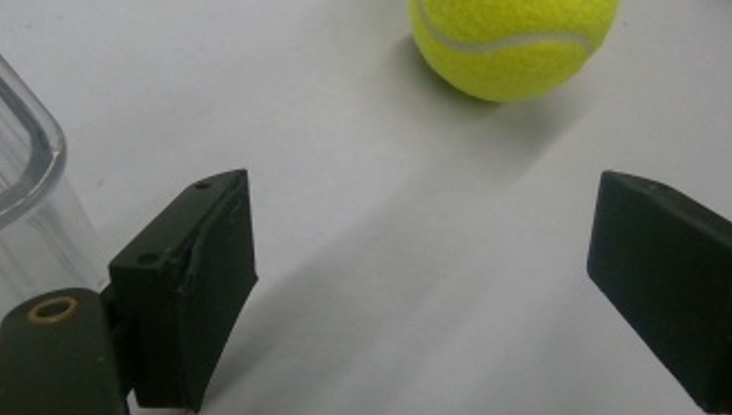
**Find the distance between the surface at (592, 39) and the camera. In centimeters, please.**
About 14.2 cm.

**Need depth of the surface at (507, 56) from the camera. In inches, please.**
About 5.6 in.

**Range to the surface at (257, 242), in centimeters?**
About 14.0 cm.

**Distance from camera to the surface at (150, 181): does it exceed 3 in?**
Yes.

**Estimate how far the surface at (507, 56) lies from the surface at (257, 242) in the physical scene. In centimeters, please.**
About 9.1 cm.

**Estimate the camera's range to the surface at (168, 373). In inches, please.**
About 2.7 in.

